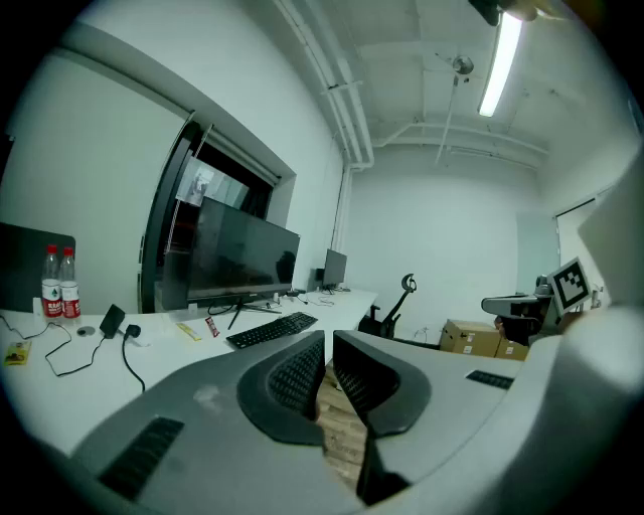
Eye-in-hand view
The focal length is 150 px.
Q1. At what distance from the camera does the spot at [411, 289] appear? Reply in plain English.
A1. The distance between the lens and the spot at [411, 289] is 52.2 in.

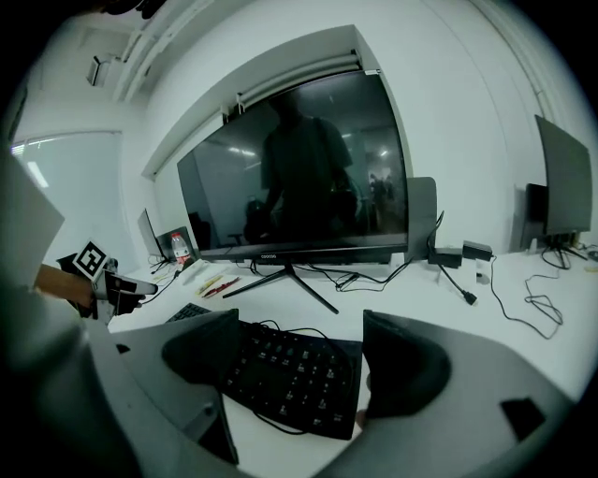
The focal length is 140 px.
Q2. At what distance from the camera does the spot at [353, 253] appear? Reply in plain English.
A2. The distance between the lens and the spot at [353, 253] is 10.7 in.

